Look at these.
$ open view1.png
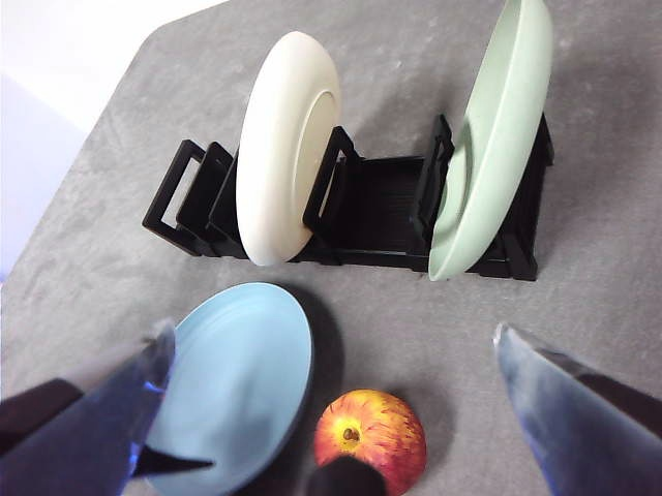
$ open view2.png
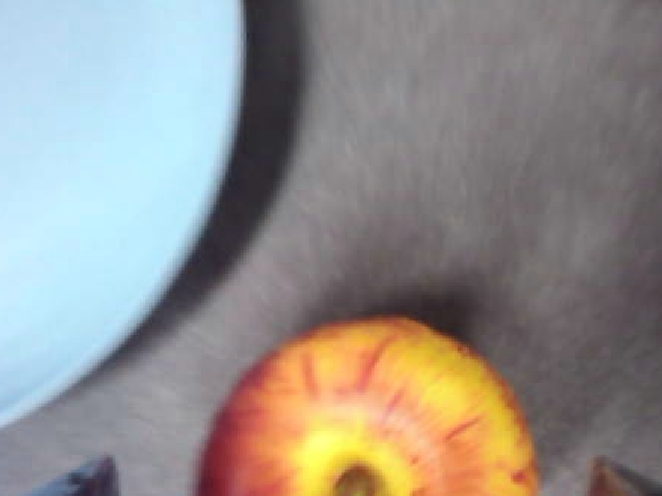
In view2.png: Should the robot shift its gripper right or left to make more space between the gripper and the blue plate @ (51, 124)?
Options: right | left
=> right
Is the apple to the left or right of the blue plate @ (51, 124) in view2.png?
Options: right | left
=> right
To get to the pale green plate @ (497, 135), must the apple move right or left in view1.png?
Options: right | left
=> right
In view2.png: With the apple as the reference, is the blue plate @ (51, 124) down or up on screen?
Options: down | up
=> up
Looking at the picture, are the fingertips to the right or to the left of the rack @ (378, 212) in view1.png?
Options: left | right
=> left
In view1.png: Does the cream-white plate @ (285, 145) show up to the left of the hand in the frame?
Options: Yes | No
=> Yes
